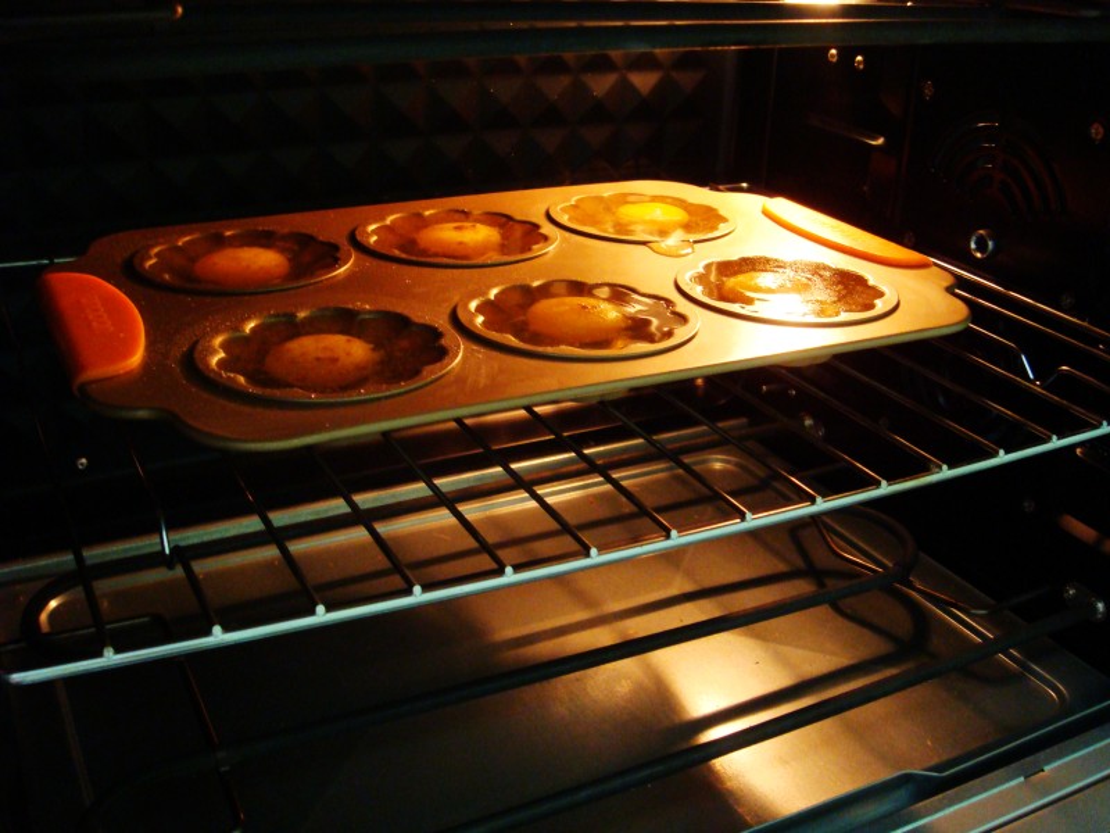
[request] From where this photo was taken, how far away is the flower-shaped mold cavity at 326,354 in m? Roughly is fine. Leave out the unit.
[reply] 0.58
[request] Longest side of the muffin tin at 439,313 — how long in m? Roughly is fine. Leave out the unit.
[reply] 0.32
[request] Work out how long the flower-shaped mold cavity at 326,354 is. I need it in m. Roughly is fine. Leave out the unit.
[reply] 0.09
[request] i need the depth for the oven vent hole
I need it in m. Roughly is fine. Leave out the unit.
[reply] 0.66
